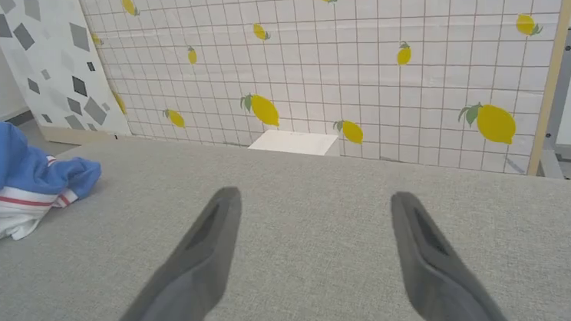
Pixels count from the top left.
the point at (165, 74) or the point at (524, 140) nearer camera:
The point at (524, 140).
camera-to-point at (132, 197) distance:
0.427 metres.
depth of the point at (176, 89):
1.173 metres.
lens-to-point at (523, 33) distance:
0.706 metres.
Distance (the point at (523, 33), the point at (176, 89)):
0.915 metres.
